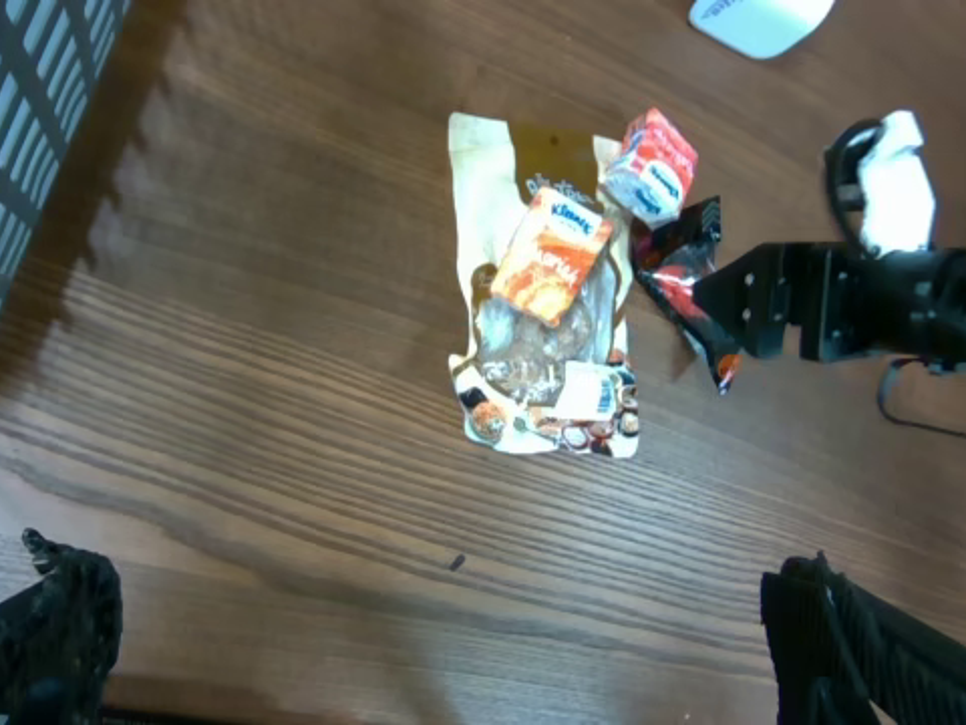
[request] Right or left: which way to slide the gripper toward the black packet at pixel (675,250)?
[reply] That's right.
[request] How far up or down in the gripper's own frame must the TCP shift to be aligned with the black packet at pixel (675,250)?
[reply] You'd move 6.1 cm down.
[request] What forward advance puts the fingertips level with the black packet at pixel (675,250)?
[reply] I'd say 38.5 cm.
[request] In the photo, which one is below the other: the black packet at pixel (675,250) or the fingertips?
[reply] In the photo, the fingertips are below the black packet at pixel (675,250).
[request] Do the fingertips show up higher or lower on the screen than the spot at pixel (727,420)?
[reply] The fingertips are lower in the photo.
